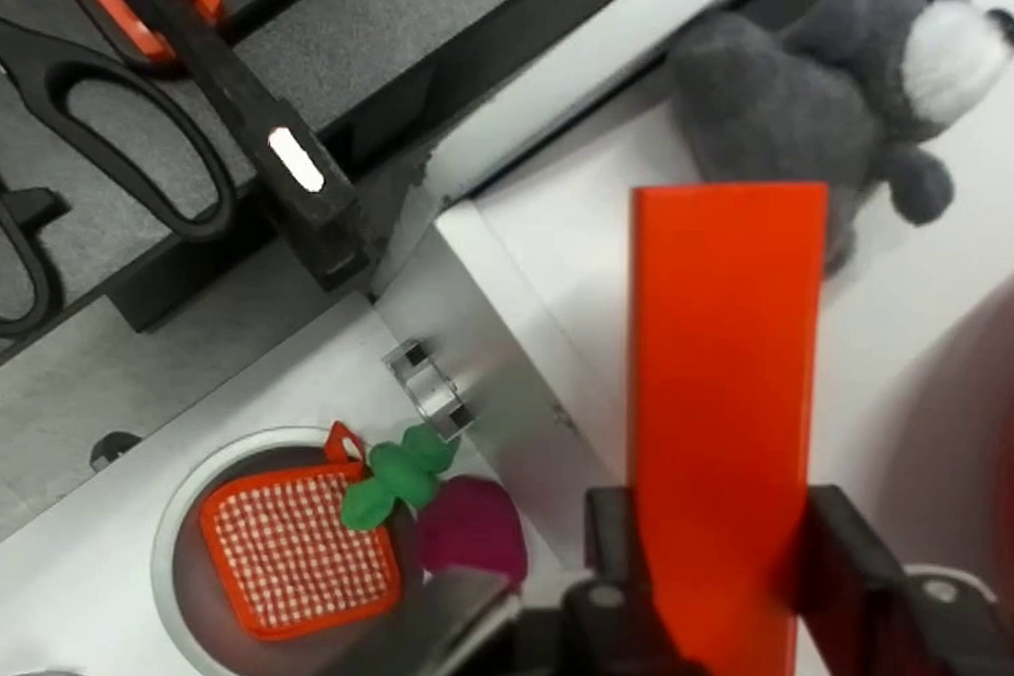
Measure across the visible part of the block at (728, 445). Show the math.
True size: about 2.9 cm
Edge pixels: (629, 439), (807, 451)
Size in pixels = sqrt((807 - 629)^2 + (451 - 439)^2) = 178 px
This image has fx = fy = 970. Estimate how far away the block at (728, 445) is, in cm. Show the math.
Distance = focal length * true size / size in pixels = 970 * 2.9 / 178 = 15.8 cm
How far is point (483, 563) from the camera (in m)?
0.551
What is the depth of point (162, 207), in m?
0.289
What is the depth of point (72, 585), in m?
0.546
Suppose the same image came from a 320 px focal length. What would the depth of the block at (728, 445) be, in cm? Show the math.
Distance = focal length * true size / size in pixels = 320 * 2.9 / 178 = 5.2 cm
